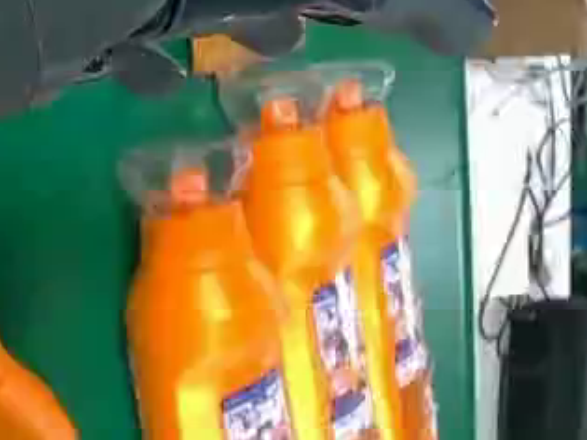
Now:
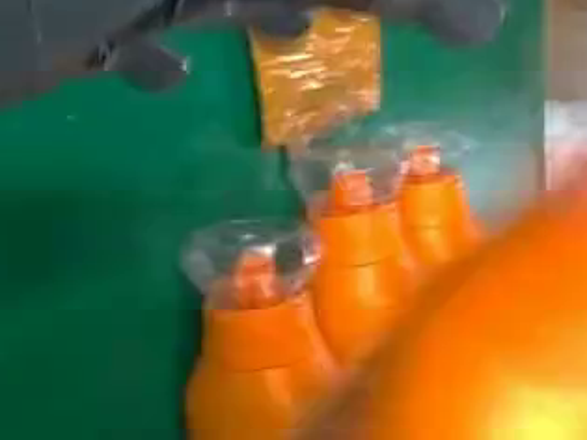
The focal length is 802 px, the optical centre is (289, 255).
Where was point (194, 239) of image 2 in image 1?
[130, 154]
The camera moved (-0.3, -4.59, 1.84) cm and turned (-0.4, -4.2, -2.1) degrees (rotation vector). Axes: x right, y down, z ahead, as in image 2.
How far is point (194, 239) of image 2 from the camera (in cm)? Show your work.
Same point in image 1: (130, 154)
Lens distortion: small
With the camera's turn undone = (130, 154) rotated by (0.4, 4.2, 2.1) degrees = (194, 145)
Parallax in y = 145 - 239 = -94 px
Pixels from centre = 145 - 255 = -110 px
Depth = (focal length × move down - pixels from centre × move ahead) / parallax = (802 × (-4.59) - (-110) × 1.84) / (-94) = (-3681.18 - (-202.4)) / (-94) = -3478.78 / (-94) = 37.0 cm
